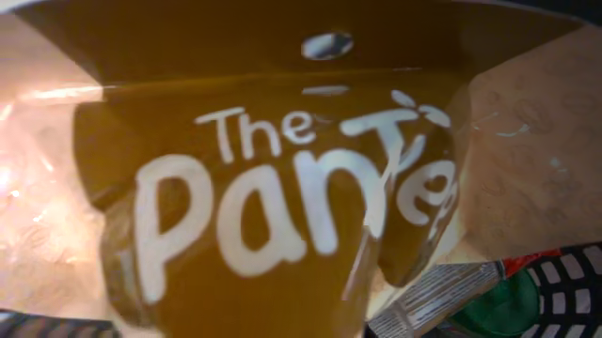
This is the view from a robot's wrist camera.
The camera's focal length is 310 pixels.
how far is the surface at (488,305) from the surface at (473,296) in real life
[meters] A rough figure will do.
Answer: 0.03 m.
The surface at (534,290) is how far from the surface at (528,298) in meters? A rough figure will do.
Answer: 0.01 m.
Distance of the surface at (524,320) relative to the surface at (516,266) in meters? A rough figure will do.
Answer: 0.04 m.
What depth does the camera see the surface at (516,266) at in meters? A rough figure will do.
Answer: 0.23 m.
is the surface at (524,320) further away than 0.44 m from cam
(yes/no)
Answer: No.
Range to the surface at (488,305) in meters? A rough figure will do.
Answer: 0.24 m.
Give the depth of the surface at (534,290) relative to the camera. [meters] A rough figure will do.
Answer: 0.24 m.
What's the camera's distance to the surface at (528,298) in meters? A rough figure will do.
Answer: 0.24 m.
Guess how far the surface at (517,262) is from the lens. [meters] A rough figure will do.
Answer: 0.23 m.
